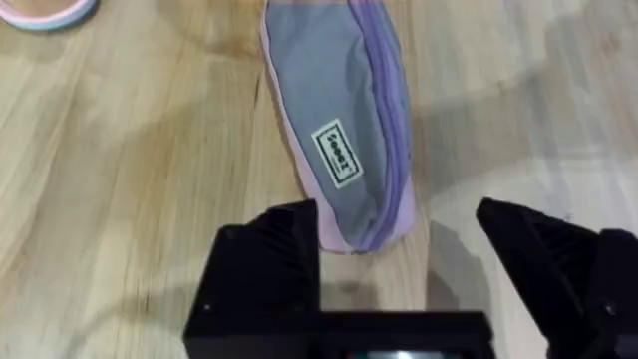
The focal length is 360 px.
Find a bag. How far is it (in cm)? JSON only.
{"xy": [329, 38], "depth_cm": 21.1}
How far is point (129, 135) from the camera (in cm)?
26.8
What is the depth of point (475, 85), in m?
0.315
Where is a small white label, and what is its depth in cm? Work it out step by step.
Location: (340, 159)
Edges: (324, 126), (351, 182)
Size in pixels = √((351 - 324)² + (182 - 126)²) = 62 px
Physical size ≈ 3.7 cm
Depth = focal length × physical size / size in pixels = 360 × 3.7 / 62 = 21.5 cm
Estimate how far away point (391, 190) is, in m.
0.194
